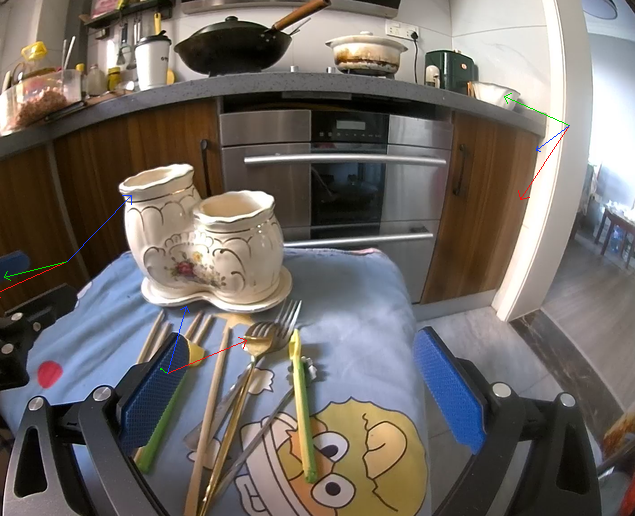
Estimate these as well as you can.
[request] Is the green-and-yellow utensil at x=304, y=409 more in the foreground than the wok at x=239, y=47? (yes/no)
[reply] yes
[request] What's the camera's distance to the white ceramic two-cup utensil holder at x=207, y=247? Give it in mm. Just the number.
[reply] 244
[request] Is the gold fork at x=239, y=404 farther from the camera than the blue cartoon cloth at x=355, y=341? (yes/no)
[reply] no
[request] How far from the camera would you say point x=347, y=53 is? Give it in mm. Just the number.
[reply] 703
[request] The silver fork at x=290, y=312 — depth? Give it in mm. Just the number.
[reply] 295
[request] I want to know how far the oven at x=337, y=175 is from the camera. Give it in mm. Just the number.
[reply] 649
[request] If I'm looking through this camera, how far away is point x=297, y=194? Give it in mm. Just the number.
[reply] 655
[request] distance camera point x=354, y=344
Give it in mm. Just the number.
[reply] 263
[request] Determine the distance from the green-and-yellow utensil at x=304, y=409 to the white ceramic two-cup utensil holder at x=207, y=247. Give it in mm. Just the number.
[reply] 166
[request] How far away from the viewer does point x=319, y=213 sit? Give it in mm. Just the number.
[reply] 692
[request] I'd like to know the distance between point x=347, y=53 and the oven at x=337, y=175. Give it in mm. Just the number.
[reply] 458
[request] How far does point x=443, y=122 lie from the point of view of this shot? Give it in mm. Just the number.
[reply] 622
